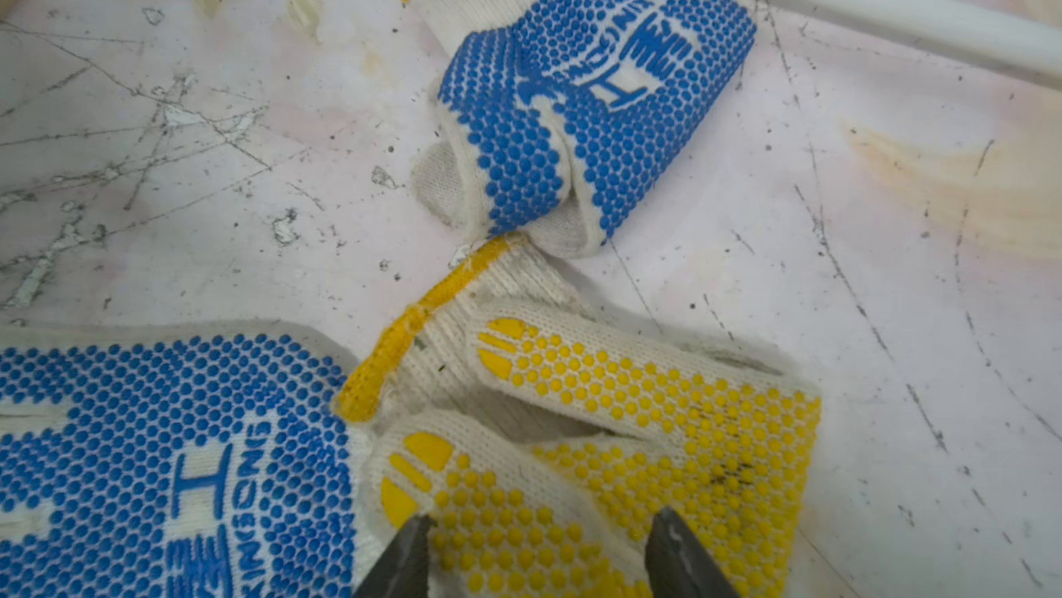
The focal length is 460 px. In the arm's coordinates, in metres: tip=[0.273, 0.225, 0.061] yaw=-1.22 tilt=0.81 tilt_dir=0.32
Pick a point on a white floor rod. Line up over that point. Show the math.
White floor rod: pixel (949, 29)
Going straight down, the gripper lands at: (537, 537)
Offset right in the picture ≈ 0.152 m
Offset up in the picture ≈ 0.154 m
Picture right, in the arm's axes = (cos(yaw), sin(yaw)) = (cos(-1.22), sin(-1.22)) = (0.344, -0.939)
Picture up, in the arm's axes = (-sin(yaw), cos(yaw)) = (0.939, 0.344)
Move = offset right * picture right + offset up * picture up = 0.152 * (0.344, -0.939) + 0.154 * (0.939, 0.344) = (0.197, -0.090) m
Goal = tip + move = (0.273, 0.225) + (0.197, -0.090) = (0.470, 0.135) m
Length of the move = sqrt(0.197^2 + (-0.090)^2) = 0.217 m
Lined up to begin with (within 0.02 m)? 0.217 >= 0.02, so no
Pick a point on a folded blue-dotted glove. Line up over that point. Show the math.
Folded blue-dotted glove: pixel (589, 91)
Going straight down, the gripper lands at: (537, 537)
Offset right in the picture ≈ 0.017 m
Offset up in the picture ≈ 0.119 m
Picture right, in the arm's axes = (cos(yaw), sin(yaw)) = (cos(-1.22), sin(-1.22)) = (0.344, -0.939)
Picture up, in the arm's axes = (-sin(yaw), cos(yaw)) = (0.939, 0.344)
Move = offset right * picture right + offset up * picture up = 0.017 * (0.344, -0.939) + 0.119 * (0.939, 0.344) = (0.118, 0.025) m
Goal = tip + move = (0.273, 0.225) + (0.118, 0.025) = (0.391, 0.250) m
Length of the move = sqrt(0.118^2 + 0.025^2) = 0.121 m
Lined up to begin with (within 0.02 m)? 0.121 >= 0.02, so no
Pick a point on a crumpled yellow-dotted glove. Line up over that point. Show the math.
Crumpled yellow-dotted glove: pixel (631, 418)
Going straight down, the gripper lands at: (537, 537)
Offset right in the picture ≈ 0.026 m
Offset up in the picture ≈ 0.025 m
Picture right, in the arm's axes = (cos(yaw), sin(yaw)) = (cos(-1.22), sin(-1.22)) = (0.344, -0.939)
Picture up, in the arm's axes = (-sin(yaw), cos(yaw)) = (0.939, 0.344)
Move = offset right * picture right + offset up * picture up = 0.026 * (0.344, -0.939) + 0.025 * (0.939, 0.344) = (0.032, -0.016) m
Goal = tip + move = (0.273, 0.225) + (0.032, -0.016) = (0.305, 0.209) m
Length of the move = sqrt(0.032^2 + (-0.016)^2) = 0.036 m
Lined up to begin with (within 0.02 m)? 0.036 >= 0.02, so no
